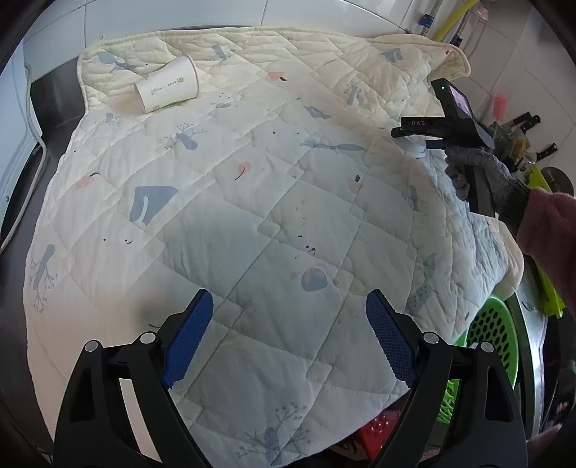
[request] At what distance from the camera does pixel x=117, y=231 appear? I need it in inches. Number only.
[reply] 5.7
[request] From this vantage point, how far off is pixel x=395, y=105? I need it in inches. Number only.
[reply] 14.6
[request] What is the distance between pixel x=155, y=273 and pixel x=203, y=286, measured point to point? I need it in inches. Number only.
[reply] 1.5
[request] Determine whether pixel x=203, y=286 is positioned at a distance of less than 8.9 inches from the camera.
[reply] yes
